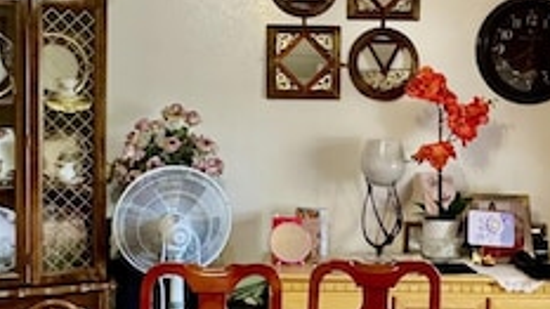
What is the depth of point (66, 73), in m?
2.951
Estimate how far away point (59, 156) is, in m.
2.951
